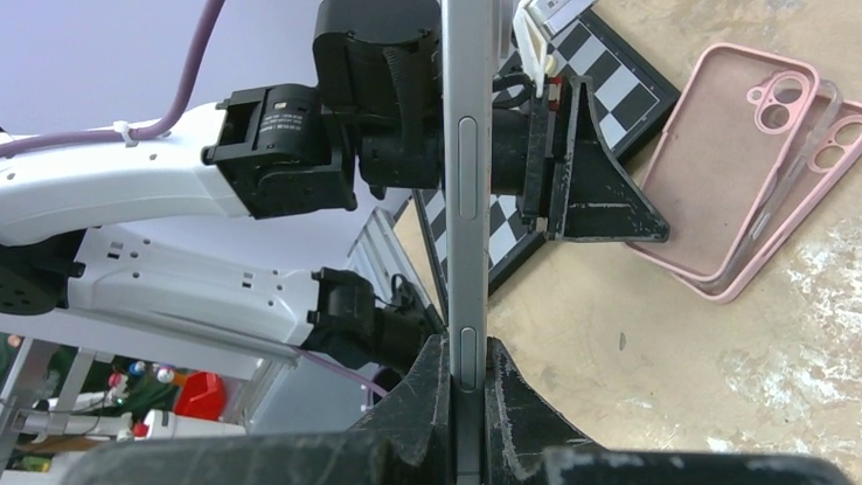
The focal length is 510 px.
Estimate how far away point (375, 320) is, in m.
0.539
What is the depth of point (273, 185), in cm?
31.8
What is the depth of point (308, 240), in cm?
80.6
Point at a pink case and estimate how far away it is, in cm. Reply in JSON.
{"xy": [728, 138], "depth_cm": 34.2}
